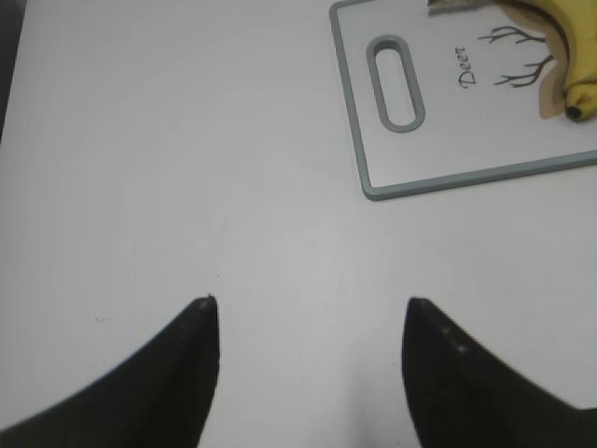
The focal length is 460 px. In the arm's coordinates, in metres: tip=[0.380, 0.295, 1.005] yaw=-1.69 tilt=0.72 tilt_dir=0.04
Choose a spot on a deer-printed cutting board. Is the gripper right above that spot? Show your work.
Deer-printed cutting board: at (488, 67)
Spot straight below the gripper: (347, 362)
Error right in the image ≈ 0.132 m
Error up in the image ≈ 0.253 m
Image right, in the arm's axes = (cos(yaw), sin(yaw)) = (cos(-1.69), sin(-1.69)) = (-0.119, -0.993)
Image up, in the arm's axes = (-sin(yaw), cos(yaw)) = (0.993, -0.119)
Move = error right * image right + error up * image up = 0.132 * (-0.119, -0.993) + 0.253 * (0.993, -0.119) = (0.236, -0.161) m
Target = tip + move = (0.380, 0.295) + (0.236, -0.161) = (0.616, 0.134) m
Distance to move = sqrt(0.236^2 + (-0.161)^2) = 0.286 m
Lined up (within 0.02 m)? 0.286 >= 0.02, so no
